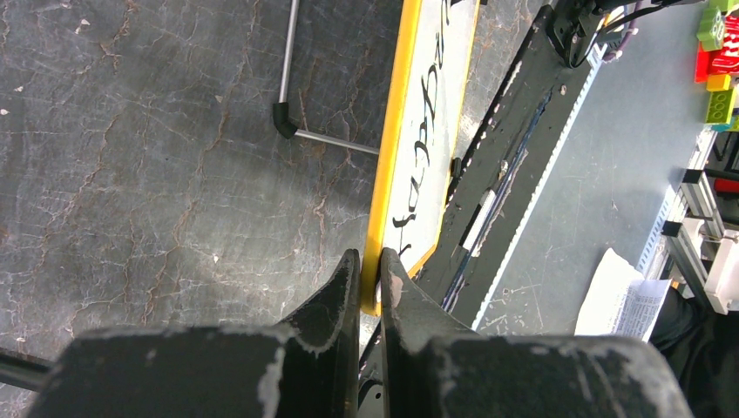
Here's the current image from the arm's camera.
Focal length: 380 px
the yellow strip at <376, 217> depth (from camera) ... 5.2 inches.
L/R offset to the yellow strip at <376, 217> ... Right 0.1 inches.
